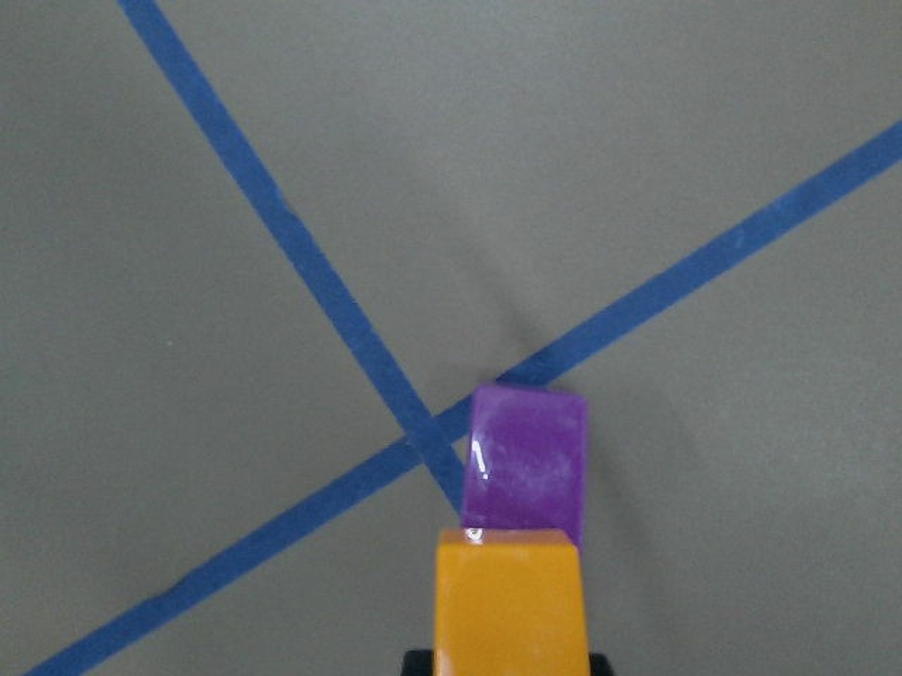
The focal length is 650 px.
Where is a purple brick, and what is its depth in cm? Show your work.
Location: (524, 482)
Edge pixels: (470, 458), (583, 470)
Size in the image = sqrt((583 - 470)^2 + (470 - 458)^2) = 114 px
Actual size ≈ 3.0 cm
Depth = focal length * actual size / size in the image = 650 * 3.0 / 114 = 17.1 cm
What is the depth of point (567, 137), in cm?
19.3
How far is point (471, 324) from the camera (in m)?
0.197
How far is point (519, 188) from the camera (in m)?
0.195
